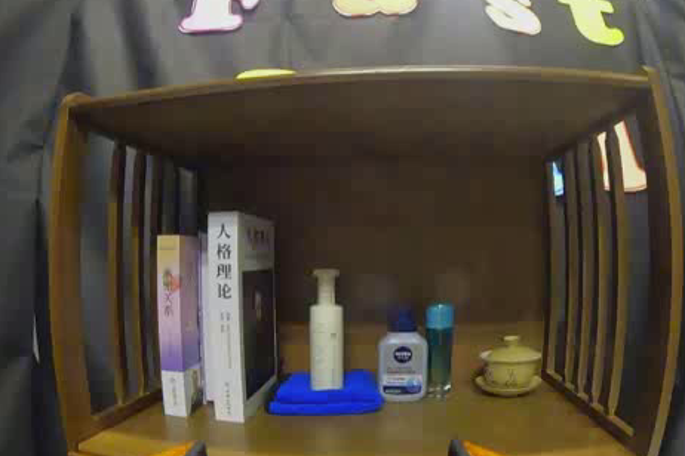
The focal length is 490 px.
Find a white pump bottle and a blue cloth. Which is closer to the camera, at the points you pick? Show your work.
White pump bottle: at (323, 317), depth ≈ 61.0 cm
Blue cloth: at (358, 399), depth ≈ 54.9 cm
Comparison: 54.9 < 61.0
Closer to the camera: blue cloth
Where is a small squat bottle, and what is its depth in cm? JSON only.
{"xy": [404, 347], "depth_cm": 58.3}
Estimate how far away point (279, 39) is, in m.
1.207
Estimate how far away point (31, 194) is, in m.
0.892
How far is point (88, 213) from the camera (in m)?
0.936
